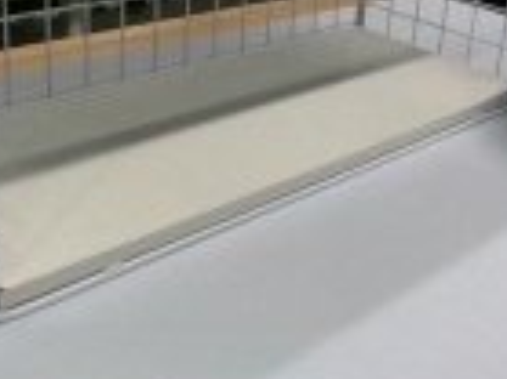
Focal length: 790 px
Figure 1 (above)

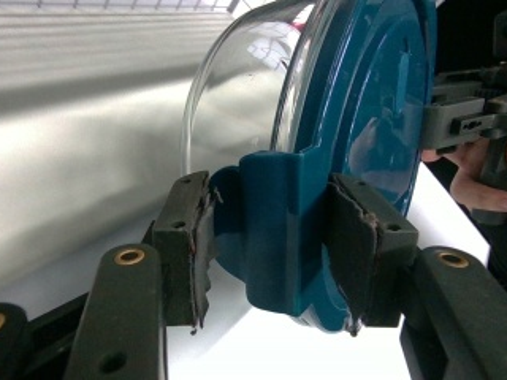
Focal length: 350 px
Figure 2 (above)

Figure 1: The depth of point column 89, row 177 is 39.6 centimeters.
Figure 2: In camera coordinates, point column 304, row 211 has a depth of 9.5 centimeters.
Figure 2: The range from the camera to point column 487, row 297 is 5.8 centimeters.
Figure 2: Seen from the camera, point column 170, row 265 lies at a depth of 7.5 centimeters.
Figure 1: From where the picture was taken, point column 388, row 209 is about 41.7 centimeters away.
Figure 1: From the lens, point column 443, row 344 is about 32.4 centimeters away.
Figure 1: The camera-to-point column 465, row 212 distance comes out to 42.0 centimeters.
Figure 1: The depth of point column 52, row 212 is 36.5 centimeters.
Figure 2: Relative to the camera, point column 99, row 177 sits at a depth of 18.7 centimeters.
